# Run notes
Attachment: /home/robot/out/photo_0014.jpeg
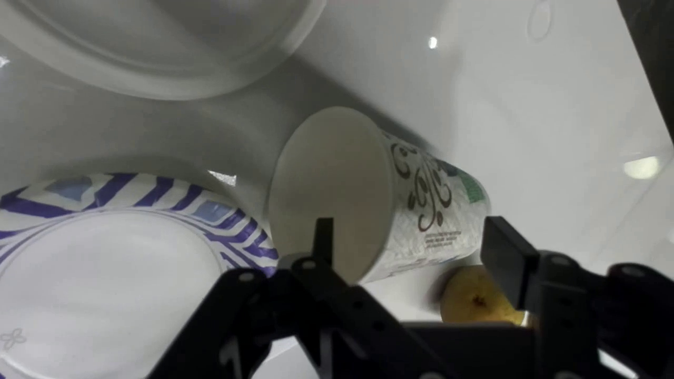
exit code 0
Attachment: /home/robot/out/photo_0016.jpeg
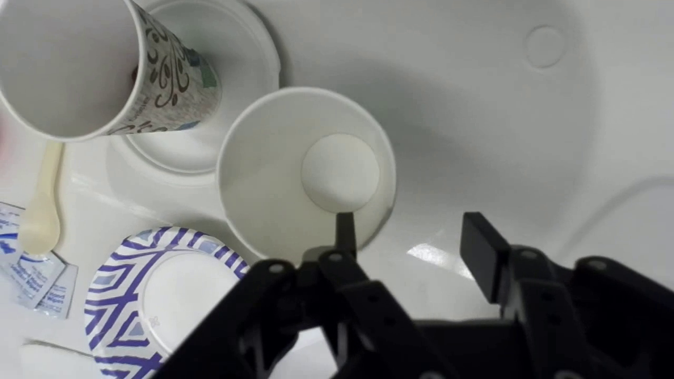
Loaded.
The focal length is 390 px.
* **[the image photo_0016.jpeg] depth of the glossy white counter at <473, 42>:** 10.8 in
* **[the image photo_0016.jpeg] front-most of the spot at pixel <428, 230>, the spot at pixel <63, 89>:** the spot at pixel <63, 89>
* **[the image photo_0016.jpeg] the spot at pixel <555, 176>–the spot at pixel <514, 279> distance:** 7.9 in
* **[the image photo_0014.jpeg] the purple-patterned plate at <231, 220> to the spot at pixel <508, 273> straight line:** 4.6 in
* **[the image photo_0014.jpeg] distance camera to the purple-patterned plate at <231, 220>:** 6.9 in
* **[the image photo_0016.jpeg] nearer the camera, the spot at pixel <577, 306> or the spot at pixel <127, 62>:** the spot at pixel <577, 306>
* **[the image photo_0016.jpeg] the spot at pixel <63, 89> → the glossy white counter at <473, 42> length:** 10.7 in
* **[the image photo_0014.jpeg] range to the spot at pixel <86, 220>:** 6.7 in
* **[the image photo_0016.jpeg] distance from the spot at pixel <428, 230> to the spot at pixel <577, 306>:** 7.1 in
